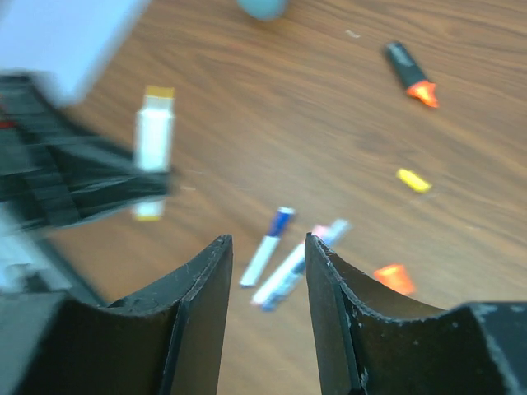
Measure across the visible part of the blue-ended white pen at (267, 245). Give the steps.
Physical span ≈ 10.7 cm
Endpoints: (246, 286), (288, 208)
Span in the image = √((288 - 246)² + (286 - 208)²) = 89 px
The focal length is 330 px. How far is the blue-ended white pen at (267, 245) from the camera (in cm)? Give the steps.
Depth = focal length × physical span / span in the image = 330 × 10.7 / 89 = 39.7 cm
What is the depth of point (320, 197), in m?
0.395
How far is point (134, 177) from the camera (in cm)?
23.8
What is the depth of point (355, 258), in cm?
36.7
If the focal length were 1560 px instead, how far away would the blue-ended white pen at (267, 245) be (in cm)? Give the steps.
Depth = focal length × physical span / span in the image = 1560 × 10.7 / 89 = 187.6 cm
